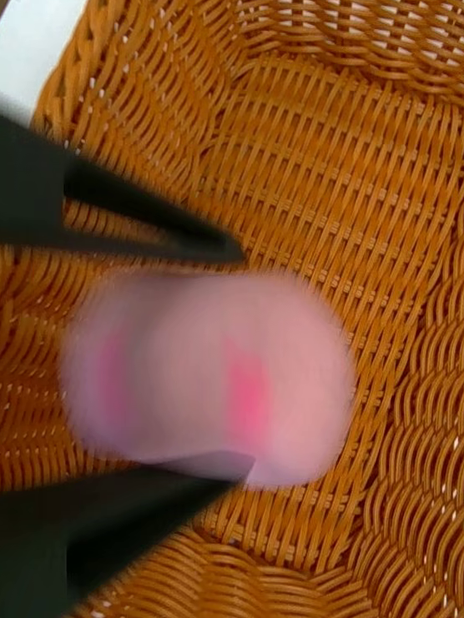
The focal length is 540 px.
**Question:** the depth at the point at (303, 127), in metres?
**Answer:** about 0.271 m

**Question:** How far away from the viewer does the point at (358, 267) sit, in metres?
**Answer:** about 0.260 m

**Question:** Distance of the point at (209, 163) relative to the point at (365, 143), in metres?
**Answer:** about 0.079 m

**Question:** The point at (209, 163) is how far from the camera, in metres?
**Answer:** about 0.265 m

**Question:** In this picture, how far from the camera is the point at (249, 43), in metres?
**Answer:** about 0.269 m

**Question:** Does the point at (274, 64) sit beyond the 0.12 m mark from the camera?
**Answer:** yes

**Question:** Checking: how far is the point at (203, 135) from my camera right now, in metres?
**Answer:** about 0.261 m

